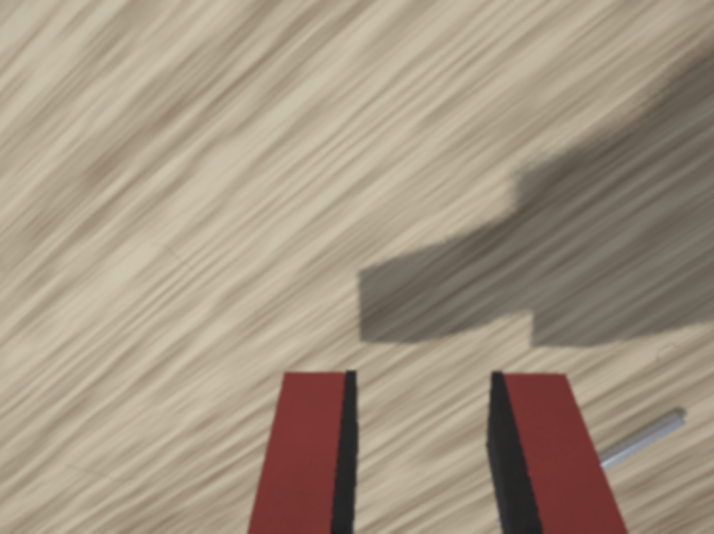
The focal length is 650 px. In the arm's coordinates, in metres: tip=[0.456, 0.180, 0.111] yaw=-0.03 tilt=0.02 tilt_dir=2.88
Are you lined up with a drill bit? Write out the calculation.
Drill bit: at (639, 440)
Spot straight below the gripper: (419, 327)
Offset right in the image ≈ 0.053 m
Offset up in the image ≈ -0.028 m
Image right, in the arm's axes = (cos(yaw), sin(yaw)) = (cos(-0.03), sin(-0.03)) = (1.000, -0.030)
Image up, in the arm's axes = (-sin(yaw), cos(yaw)) = (0.030, 1.000)
Move = offset right × image right + offset up × image up = 0.053 × (1.000, -0.030) + (-0.028) × (0.030, 1.000) = (0.052, -0.030) m
Target = tip + move = (0.456, 0.180) + (0.052, -0.030) = (0.508, 0.150) m
Distance to move = √(0.052² + (-0.030)²) = 0.060 m
Lined up (within 0.02 m)? 0.060 ≥ 0.02, so no
